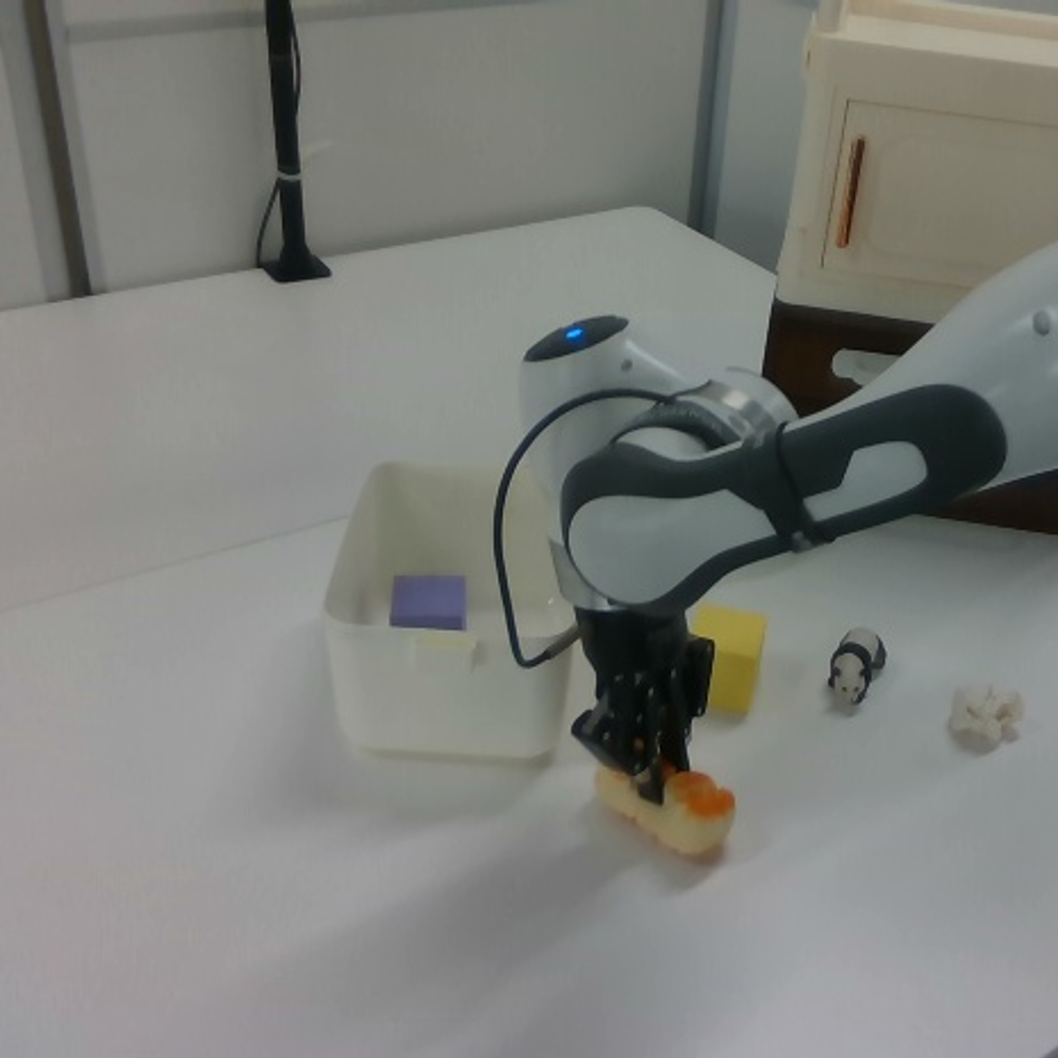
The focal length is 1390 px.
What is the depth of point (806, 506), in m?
0.693
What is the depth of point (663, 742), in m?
1.018
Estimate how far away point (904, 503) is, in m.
0.678
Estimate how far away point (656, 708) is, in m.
0.962
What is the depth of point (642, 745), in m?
0.968
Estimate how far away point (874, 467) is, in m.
0.671
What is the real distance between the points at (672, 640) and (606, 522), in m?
0.208
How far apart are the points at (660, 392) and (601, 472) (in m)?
0.098
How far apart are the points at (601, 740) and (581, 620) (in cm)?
8.3
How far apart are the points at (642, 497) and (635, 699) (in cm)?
26.0
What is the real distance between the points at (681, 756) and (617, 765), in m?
0.075
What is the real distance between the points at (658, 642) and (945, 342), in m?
0.329
